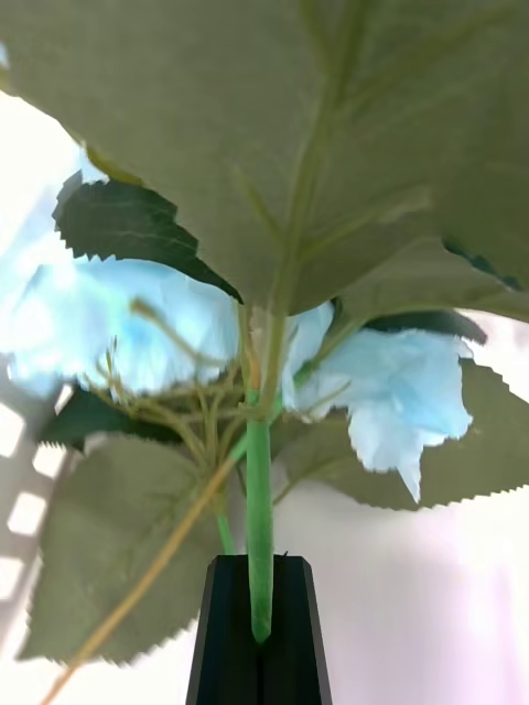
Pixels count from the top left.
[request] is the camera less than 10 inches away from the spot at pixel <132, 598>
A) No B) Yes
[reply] B)
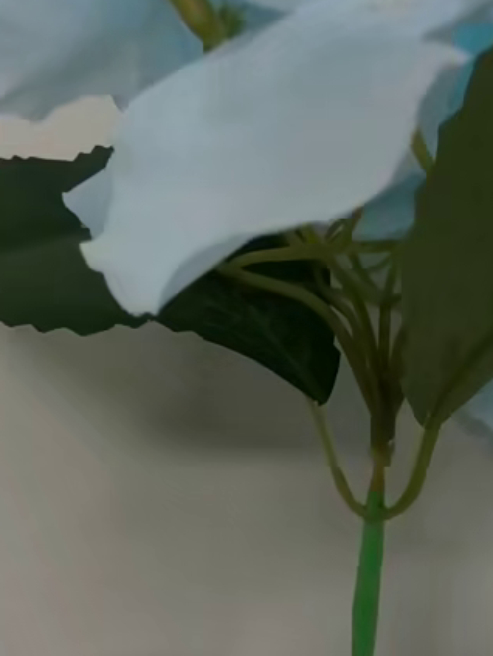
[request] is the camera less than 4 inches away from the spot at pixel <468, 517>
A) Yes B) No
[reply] B)
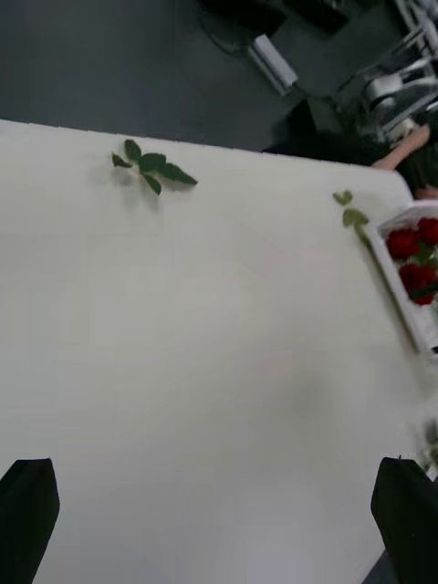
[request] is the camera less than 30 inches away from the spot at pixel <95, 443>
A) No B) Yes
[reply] B)
